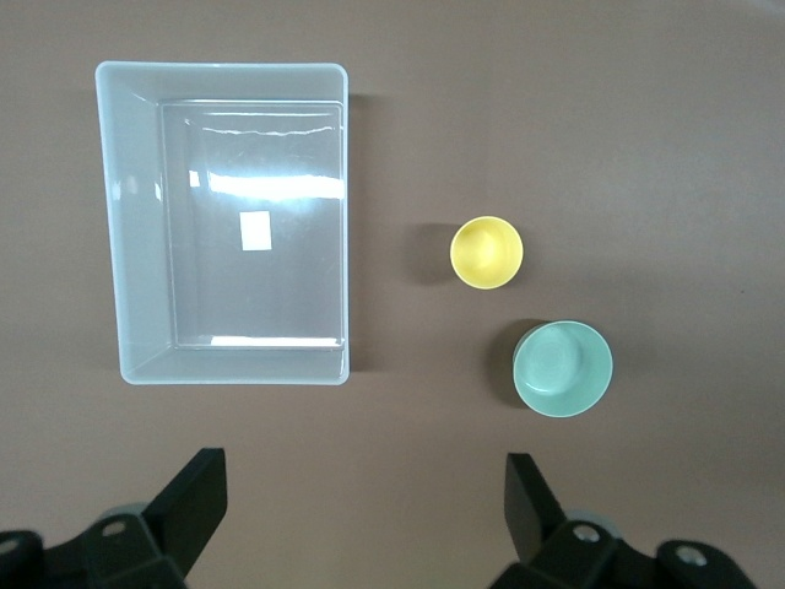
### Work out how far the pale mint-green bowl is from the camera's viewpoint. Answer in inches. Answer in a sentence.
In camera coordinates, the pale mint-green bowl has a depth of 23.9 inches.

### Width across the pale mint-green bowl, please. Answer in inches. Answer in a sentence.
The width across the pale mint-green bowl works out to 4.6 inches.

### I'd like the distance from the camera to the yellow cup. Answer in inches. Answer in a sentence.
The range from the camera to the yellow cup is 22.7 inches.

